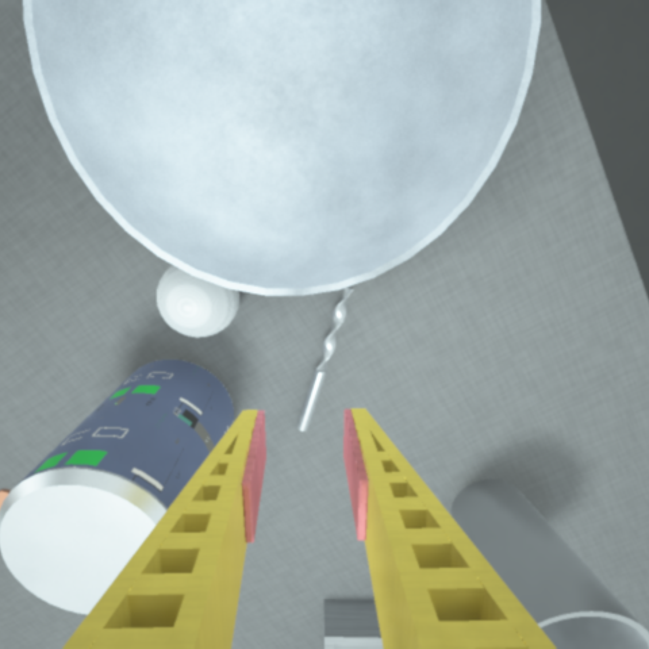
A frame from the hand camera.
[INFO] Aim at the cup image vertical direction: Down.
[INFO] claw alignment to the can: Left by 7.1 cm; down by 2.9 cm.
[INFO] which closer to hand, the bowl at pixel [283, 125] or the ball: The ball.
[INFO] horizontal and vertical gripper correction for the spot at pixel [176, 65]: Left by 6.0 cm; up by 13.4 cm.
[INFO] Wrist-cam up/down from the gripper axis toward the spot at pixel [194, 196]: Up.
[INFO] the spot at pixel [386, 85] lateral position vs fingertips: Right by 4.1 cm.
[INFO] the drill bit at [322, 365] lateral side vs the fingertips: Right.
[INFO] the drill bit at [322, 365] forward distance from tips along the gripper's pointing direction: 11.3 cm.
